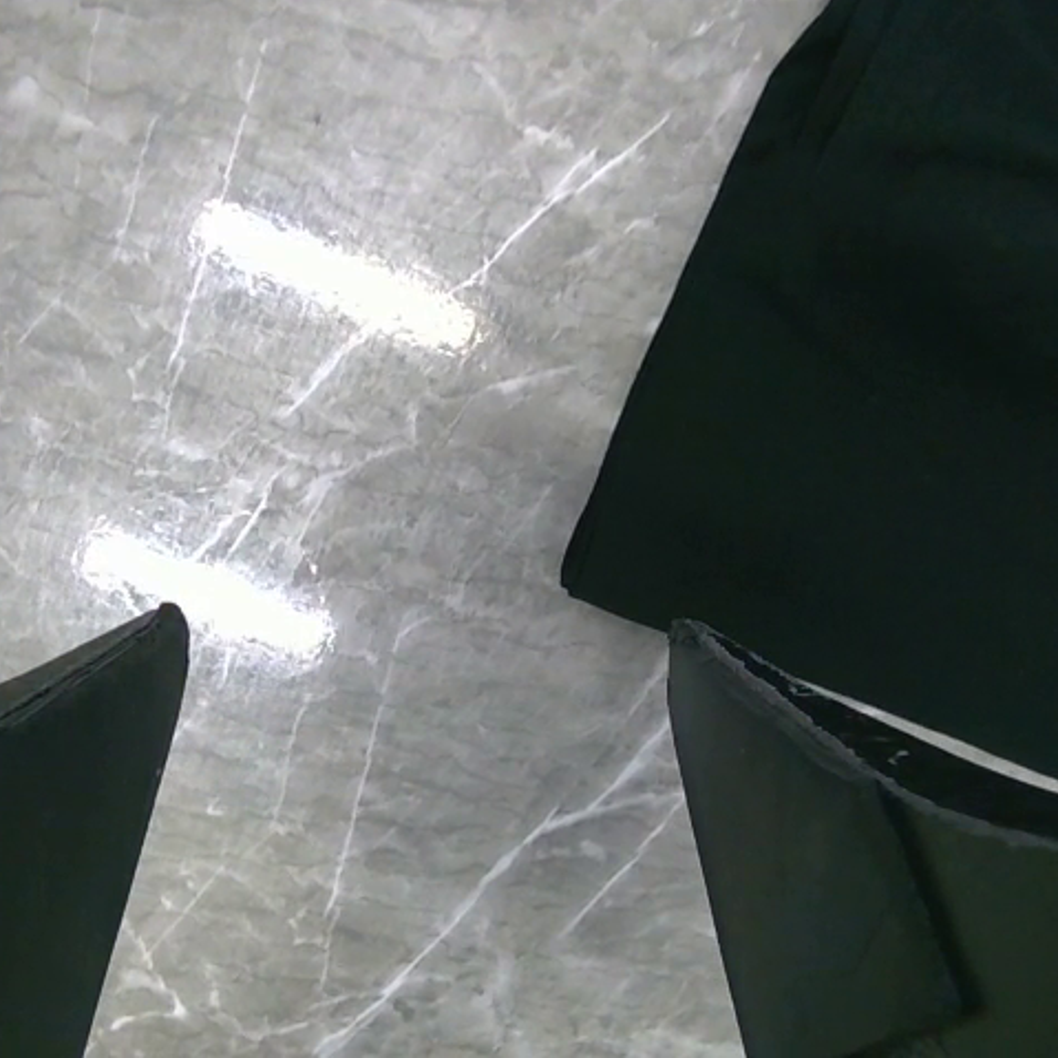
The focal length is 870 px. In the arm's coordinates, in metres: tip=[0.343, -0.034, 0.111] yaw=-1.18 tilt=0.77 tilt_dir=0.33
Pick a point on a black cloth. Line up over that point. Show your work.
Black cloth: at (886, 462)
Where the gripper would land: (418, 555)
Gap right in the image ≈ 0.134 m
Gap up in the image ≈ 0.028 m
Image right, in the arm's axes = (cos(yaw), sin(yaw)) = (cos(-1.18), sin(-1.18)) = (0.381, -0.925)
Image up, in the arm's axes = (-sin(yaw), cos(yaw)) = (0.925, 0.381)
Move = gap right × image right + gap up × image up = 0.134 × (0.381, -0.925) + 0.028 × (0.925, 0.381) = (0.077, -0.113) m
New position = tip + move = (0.343, -0.034) + (0.077, -0.113) = (0.420, -0.147) m
Distance to move = √(0.077² + (-0.113)²) = 0.137 m
Lined up already (within 0.02 m)? 0.137 ≥ 0.02, so no
